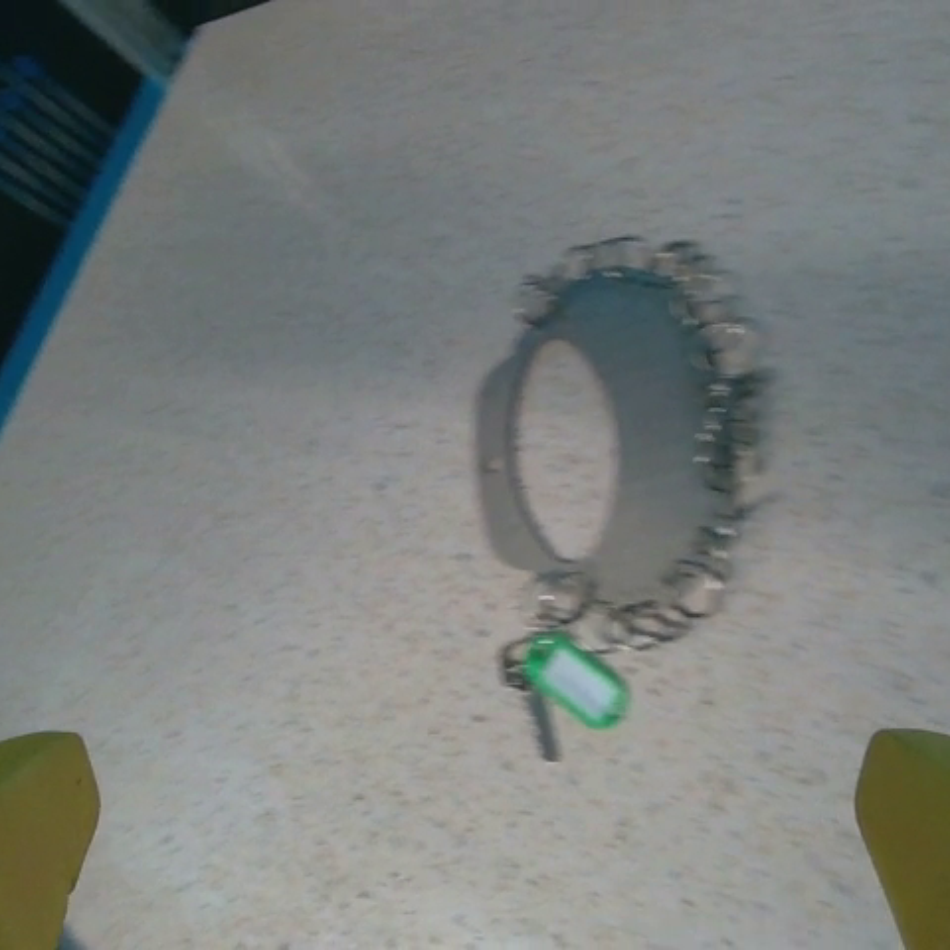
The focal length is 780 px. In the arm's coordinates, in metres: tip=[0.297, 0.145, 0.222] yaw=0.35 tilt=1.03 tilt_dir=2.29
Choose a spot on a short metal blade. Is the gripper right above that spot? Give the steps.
Short metal blade: at (545, 733)
Going straight down, the gripper lands at: (799, 830)
Error right in the image ≈ -0.091 m
Error up in the image ≈ 0.040 m
Image right, in the arm's axes = (cos(yaw), sin(yaw)) = (cos(0.35), sin(0.35)) = (0.939, 0.343)
Image up, in the arm's axes = (-sin(yaw), cos(yaw)) = (-0.343, 0.939)
Move = error right · image right + error up · image up = -0.091 · (0.939, 0.343) + 0.040 · (-0.343, 0.939) = (-0.099, 0.006) m
Goal = tip + move = (0.297, 0.145) + (-0.099, 0.006) = (0.198, 0.151) m
Length of the move = √((-0.099)² + 0.006²) = 0.099 m
Lined up (within 0.02 m)? 0.099 ≥ 0.02, so no
